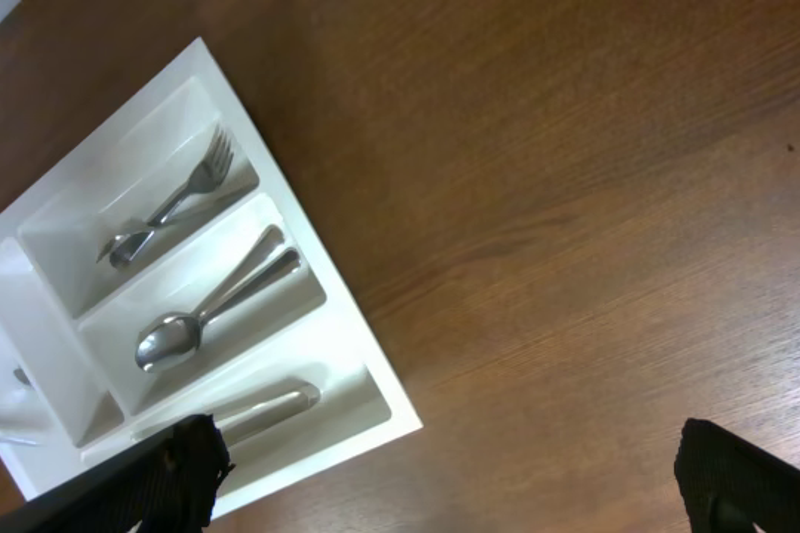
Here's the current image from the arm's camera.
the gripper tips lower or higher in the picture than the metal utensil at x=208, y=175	lower
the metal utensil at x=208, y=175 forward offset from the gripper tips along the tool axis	33.8cm
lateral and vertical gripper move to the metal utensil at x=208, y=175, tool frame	21.0cm to the left and 3.1cm down
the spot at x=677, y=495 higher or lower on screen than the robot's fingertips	lower
